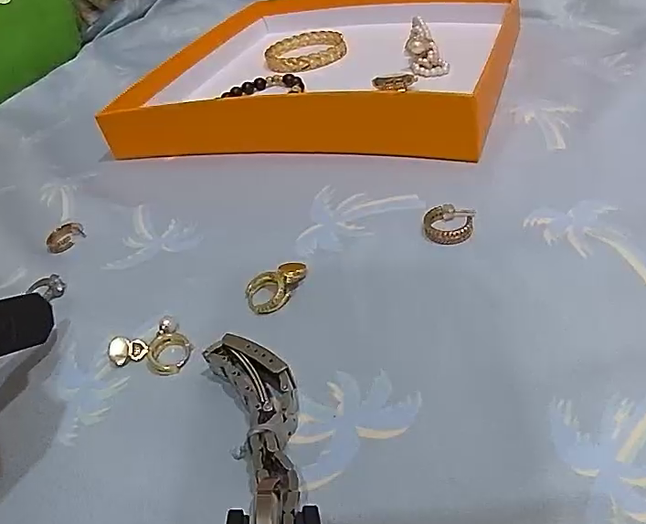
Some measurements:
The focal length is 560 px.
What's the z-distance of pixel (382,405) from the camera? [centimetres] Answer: 15 centimetres
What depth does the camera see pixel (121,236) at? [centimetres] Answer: 24 centimetres
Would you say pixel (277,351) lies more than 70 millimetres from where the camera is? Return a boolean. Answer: True
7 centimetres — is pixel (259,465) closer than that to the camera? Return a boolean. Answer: False
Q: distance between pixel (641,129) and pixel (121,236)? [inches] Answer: 10 inches
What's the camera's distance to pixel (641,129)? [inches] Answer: 9 inches
